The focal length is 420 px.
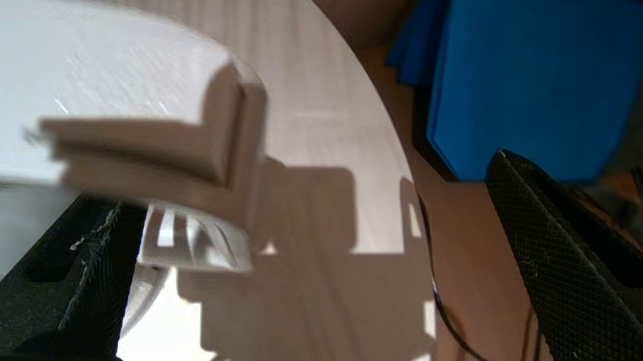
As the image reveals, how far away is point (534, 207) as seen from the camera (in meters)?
0.096

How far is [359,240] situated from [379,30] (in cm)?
48.1

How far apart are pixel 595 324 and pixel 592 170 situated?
22.11 inches

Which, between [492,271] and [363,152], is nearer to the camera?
[363,152]

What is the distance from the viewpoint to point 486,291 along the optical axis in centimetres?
52.6

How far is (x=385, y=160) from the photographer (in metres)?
0.247

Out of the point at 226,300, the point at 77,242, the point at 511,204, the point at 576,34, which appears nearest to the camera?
the point at 77,242

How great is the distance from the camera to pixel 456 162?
1.606 feet

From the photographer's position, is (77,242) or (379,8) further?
(379,8)

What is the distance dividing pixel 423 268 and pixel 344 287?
0.045 m

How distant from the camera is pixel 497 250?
541 mm

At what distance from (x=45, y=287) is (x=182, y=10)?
8.93 inches

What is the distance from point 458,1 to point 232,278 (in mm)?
378

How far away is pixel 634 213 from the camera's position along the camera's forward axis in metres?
0.564

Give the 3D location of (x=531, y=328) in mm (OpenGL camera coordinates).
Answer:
(254, -180, -526)

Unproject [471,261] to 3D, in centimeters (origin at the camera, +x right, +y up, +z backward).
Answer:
(18.4, -10.0, -53.2)

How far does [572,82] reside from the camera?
1.662 feet

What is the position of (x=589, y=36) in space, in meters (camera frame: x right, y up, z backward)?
(0.310, 0.168, -0.501)

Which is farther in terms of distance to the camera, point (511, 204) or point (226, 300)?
point (226, 300)

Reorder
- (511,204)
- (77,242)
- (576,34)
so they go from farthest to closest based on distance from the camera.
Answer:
(576,34) > (511,204) > (77,242)

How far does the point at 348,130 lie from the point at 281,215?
0.211 ft

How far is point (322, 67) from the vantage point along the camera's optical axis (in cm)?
25.7

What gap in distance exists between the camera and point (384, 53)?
61.2 centimetres
